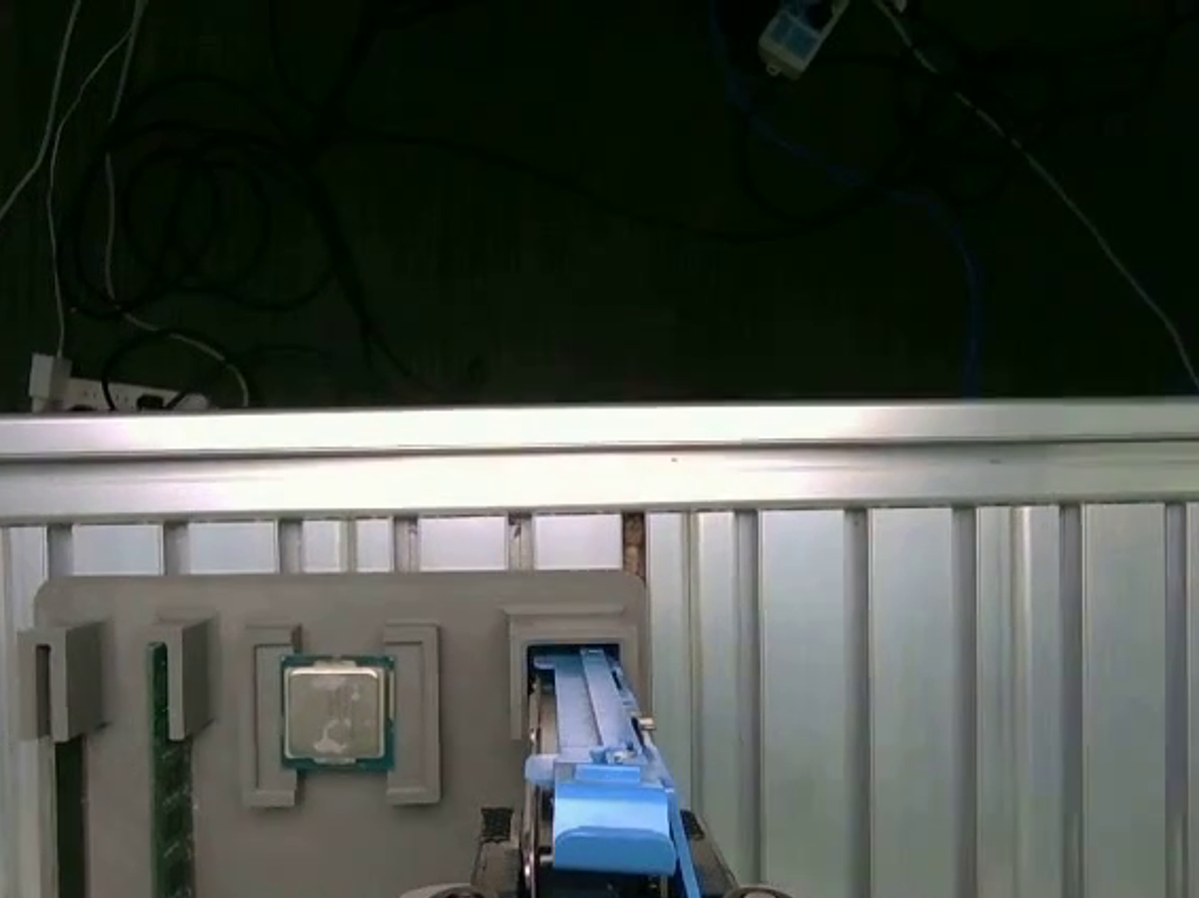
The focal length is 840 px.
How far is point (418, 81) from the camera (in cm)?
108.8
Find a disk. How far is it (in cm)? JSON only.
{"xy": [585, 710], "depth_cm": 19.3}
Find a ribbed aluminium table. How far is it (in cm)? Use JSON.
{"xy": [937, 719], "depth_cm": 29.9}
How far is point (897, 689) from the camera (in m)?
0.299
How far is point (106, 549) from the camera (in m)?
0.286
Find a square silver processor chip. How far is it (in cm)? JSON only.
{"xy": [339, 710], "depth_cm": 27.0}
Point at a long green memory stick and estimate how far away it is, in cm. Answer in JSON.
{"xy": [172, 807], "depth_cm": 26.5}
